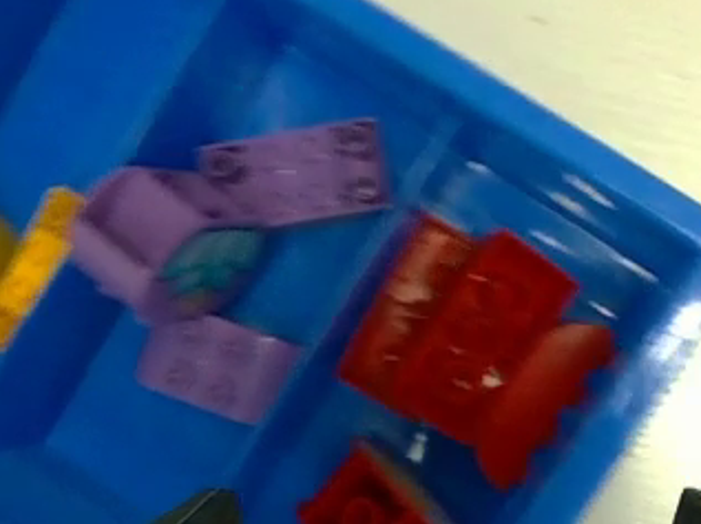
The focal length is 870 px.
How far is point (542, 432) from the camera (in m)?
0.282
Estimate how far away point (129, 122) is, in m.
0.325
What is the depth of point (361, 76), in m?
0.291
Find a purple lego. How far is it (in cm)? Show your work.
Location: (213, 363)
Edges: (201, 405), (232, 323)
Apparent size = √((232 − 201)² + (405 − 323)²) = 88 px
True size ≈ 3.1 cm
Depth = focal length × true size / apparent size = 870 × 3.1 / 88 = 30.6 cm
